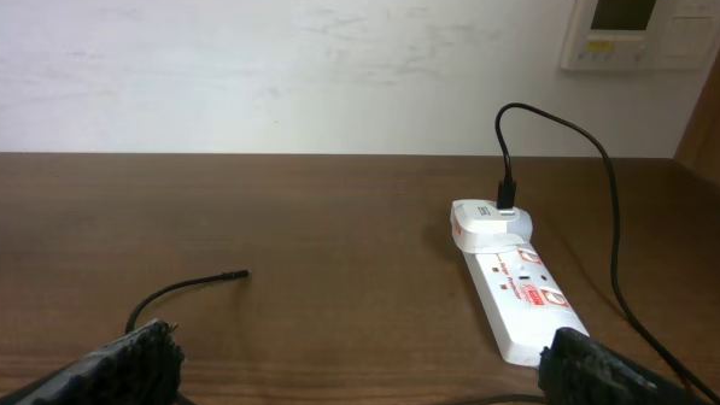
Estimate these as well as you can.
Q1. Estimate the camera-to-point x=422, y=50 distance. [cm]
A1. 55.0 cm

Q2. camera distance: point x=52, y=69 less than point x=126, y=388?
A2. nope

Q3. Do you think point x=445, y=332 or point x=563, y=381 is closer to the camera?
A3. point x=563, y=381

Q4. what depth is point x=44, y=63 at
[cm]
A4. 54.1 cm

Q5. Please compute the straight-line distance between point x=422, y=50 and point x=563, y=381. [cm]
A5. 53.1 cm

